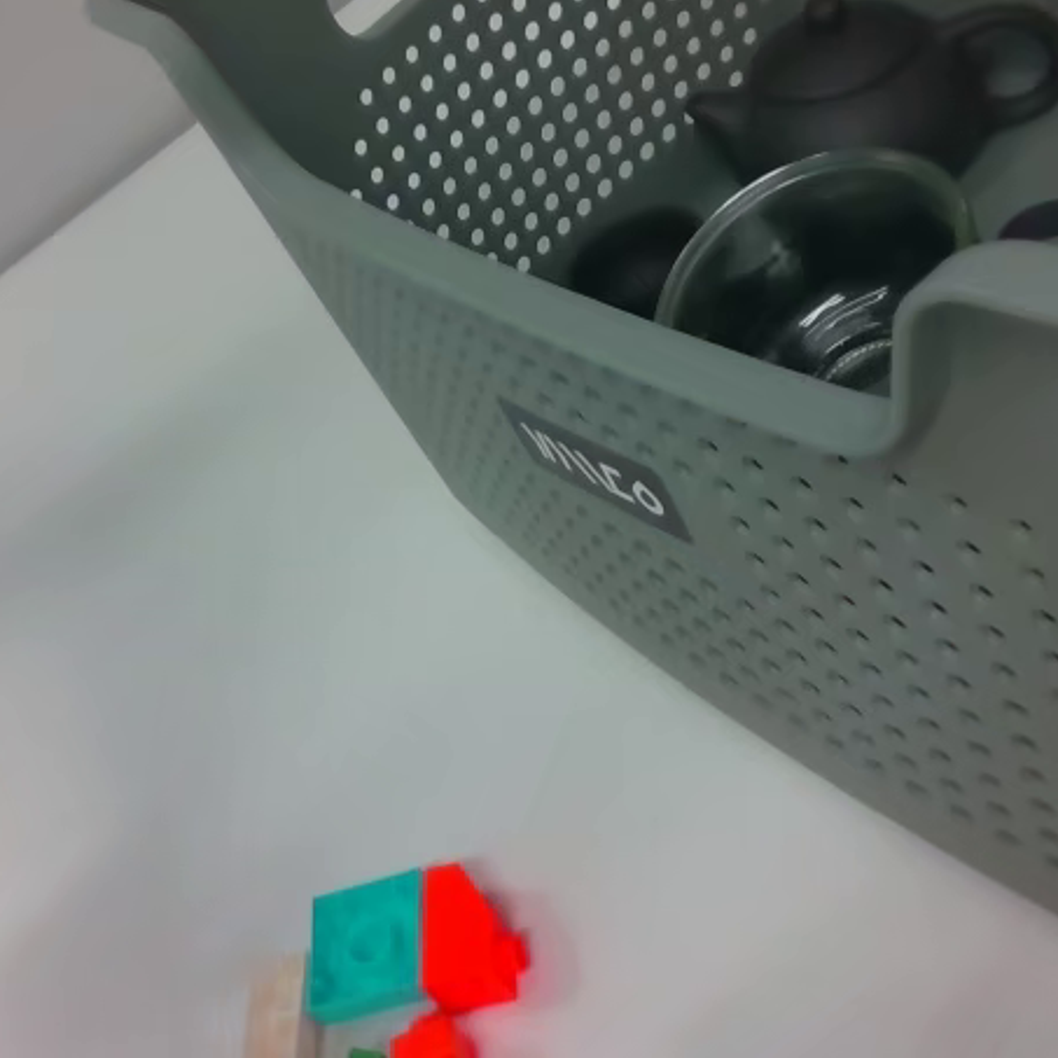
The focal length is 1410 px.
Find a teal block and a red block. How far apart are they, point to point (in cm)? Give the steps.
Teal block: pixel (367, 928), depth ≈ 35.2 cm
Red block: pixel (477, 963), depth ≈ 32.8 cm
Difference in the image plane ≈ 2.7 cm
Depth difference = 35.2 - 32.8 = 2.4 cm
Distance = √(difference in the image plane² + depth difference²) = √(2.7² + 2.4²) = 3.6 cm
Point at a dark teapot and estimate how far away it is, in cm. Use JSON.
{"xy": [860, 71], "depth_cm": 43.3}
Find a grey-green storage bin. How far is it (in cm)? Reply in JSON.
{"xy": [919, 585], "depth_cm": 22.1}
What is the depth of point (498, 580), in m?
0.425
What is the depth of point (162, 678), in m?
0.467
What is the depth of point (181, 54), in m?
0.311
